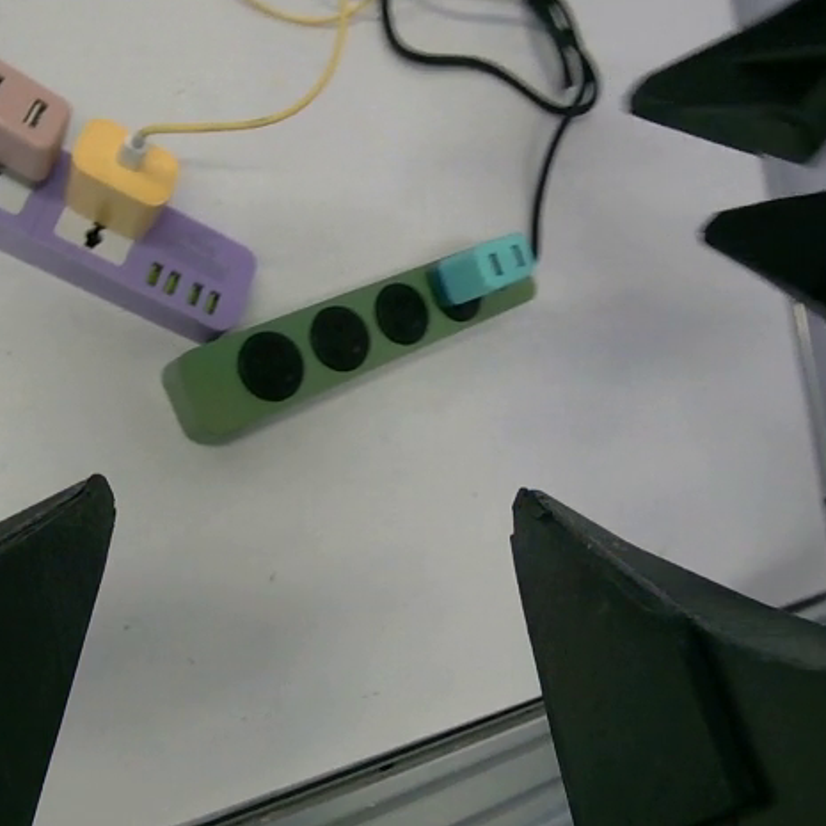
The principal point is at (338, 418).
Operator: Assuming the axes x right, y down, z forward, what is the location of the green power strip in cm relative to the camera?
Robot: (-4.6, -2.1, 35.4)
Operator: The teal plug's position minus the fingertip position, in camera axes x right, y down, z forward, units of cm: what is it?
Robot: (9.2, -10.2, 23.1)
